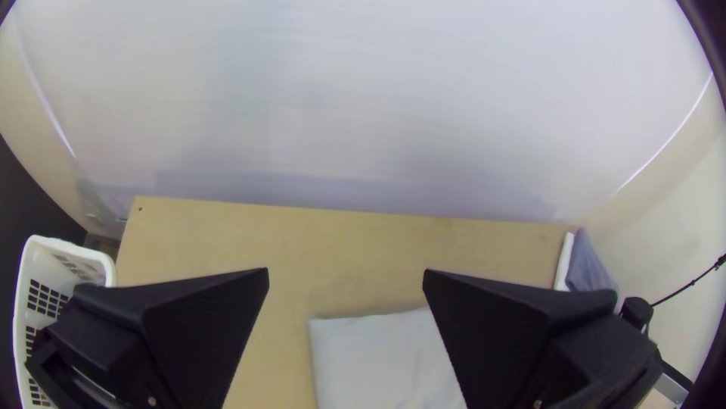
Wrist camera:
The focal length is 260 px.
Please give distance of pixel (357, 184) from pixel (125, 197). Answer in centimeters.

71 cm

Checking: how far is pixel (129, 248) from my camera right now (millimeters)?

333 mm

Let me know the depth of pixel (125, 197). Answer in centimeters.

60 cm

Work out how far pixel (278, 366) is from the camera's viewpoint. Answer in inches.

12 in

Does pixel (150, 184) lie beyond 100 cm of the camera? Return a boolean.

false

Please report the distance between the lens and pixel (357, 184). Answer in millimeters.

575 mm

